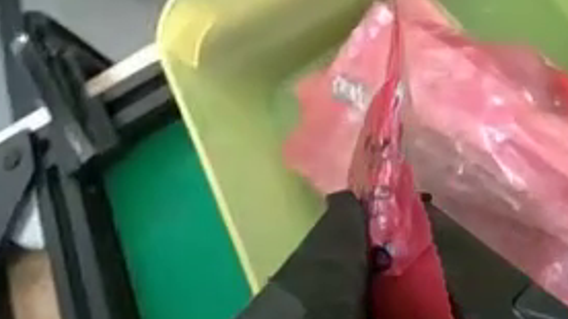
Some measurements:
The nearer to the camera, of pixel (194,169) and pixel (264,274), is pixel (264,274).
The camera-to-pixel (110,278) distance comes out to 254 millimeters.
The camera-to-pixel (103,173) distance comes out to 279 millimeters.
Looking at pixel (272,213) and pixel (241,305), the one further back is pixel (241,305).
